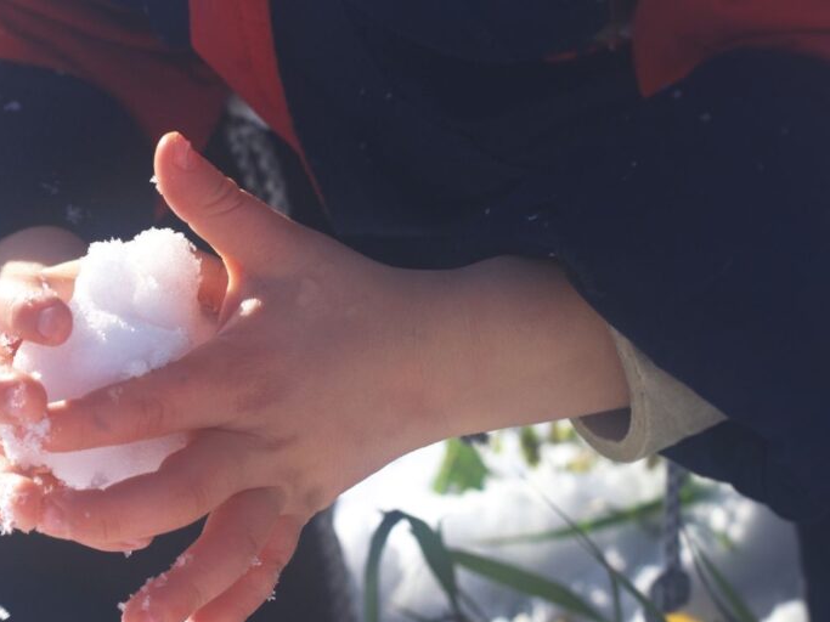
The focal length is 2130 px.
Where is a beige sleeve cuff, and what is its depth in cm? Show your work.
Location: (645, 412)
Opposite edges: (580, 434), (696, 395)
Size in the image = sqrt((696 - 580)^2 + (434 - 395)^2) = 122 px
Physical size ≈ 3.1 cm
Distance from the camera = focal length * physical size / size in the image = 2130 * 3.1 / 122 = 54.1 cm
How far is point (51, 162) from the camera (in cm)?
58.5
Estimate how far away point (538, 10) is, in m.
0.542
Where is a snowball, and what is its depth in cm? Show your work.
Location: (116, 348)
Opposite edges: (58, 476), (170, 230)
Size in the image = sqrt((170 - 58)^2 + (476 - 230)^2) = 270 px
Physical size ≈ 6.1 cm
Distance from the camera = focal length * physical size / size in the image = 2130 * 6.1 / 270 = 48.1 cm
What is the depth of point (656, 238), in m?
0.515
